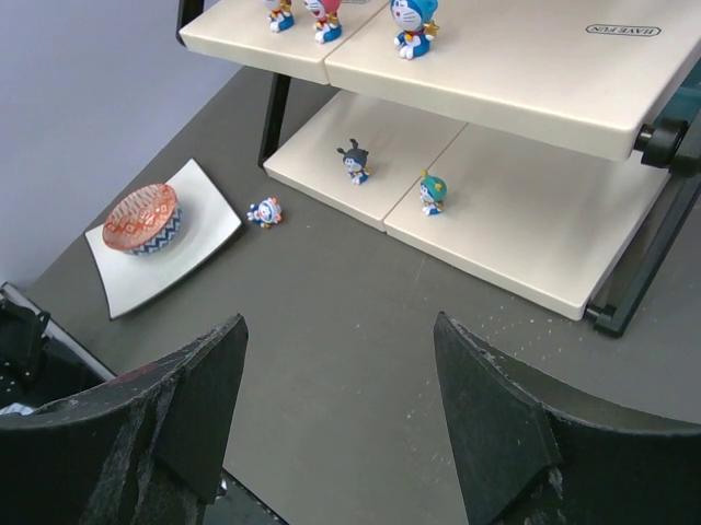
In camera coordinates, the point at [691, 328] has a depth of 36.5 centimeters.
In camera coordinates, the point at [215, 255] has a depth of 59.4 centimeters.
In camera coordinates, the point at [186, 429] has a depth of 9.2 centimeters.
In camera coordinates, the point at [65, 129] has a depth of 70.2 centimeters.
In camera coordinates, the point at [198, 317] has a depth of 54.2 centimeters.
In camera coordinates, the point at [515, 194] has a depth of 46.7 centimeters.
